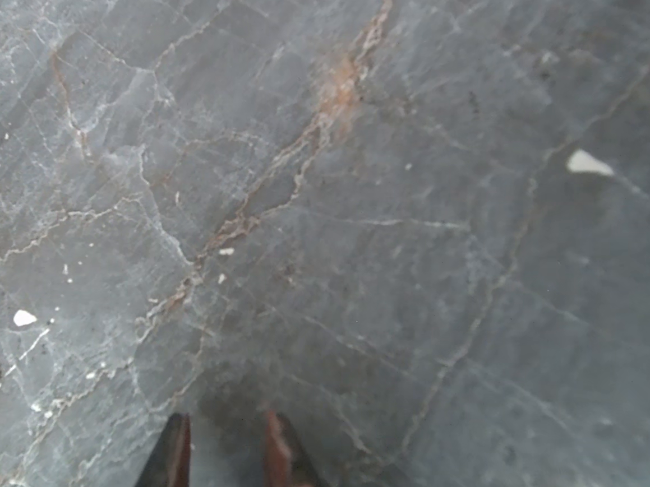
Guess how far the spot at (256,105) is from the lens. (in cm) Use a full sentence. As far as I can tell, the spot at (256,105) is 10.5 cm from the camera.
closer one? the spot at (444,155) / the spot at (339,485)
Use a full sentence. Depth-wise, of the spot at (444,155) and the spot at (339,485), the nearer is the spot at (339,485).
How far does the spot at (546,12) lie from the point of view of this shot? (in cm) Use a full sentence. From where the picture was taken, the spot at (546,12) is about 10.1 cm away.
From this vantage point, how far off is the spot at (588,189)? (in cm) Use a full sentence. Relative to the camera, the spot at (588,189) sits at a depth of 9.9 cm.
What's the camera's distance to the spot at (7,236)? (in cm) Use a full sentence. In this image, the depth of the spot at (7,236) is roughly 10.9 cm.
